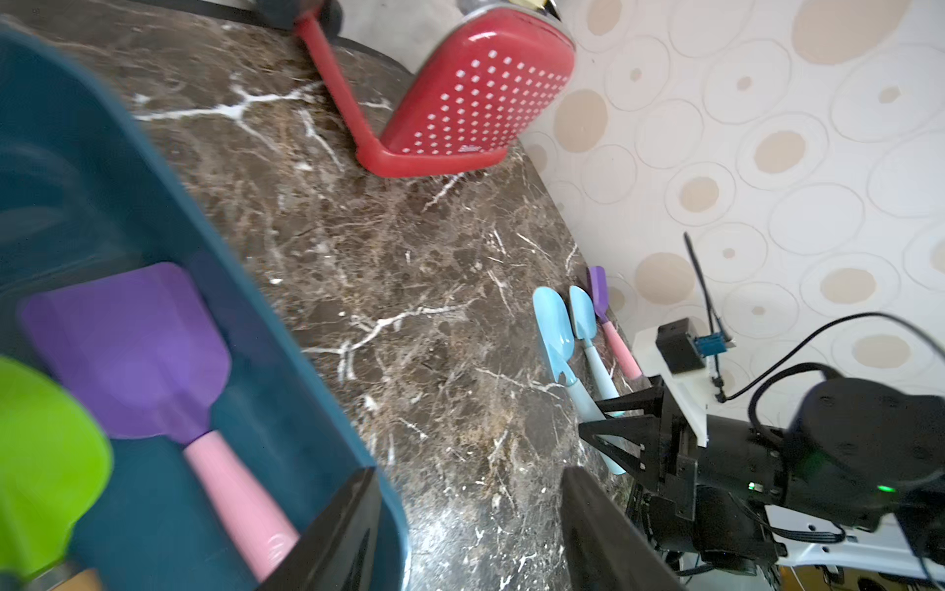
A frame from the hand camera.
Sorting by position in the frame with the highest in the image listed first, which of the pink handle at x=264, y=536 or the purple blade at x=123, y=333 comes first? the purple blade
Between the purple blade and the image centre, which has the larger pixel x-coordinate, the centre or the object? the centre
Which side border of the image, left or right, has more space between it and the pink handle? right
When packing items in order from the camera's right side to its left side, would the gripper be packed before the pink handle? yes
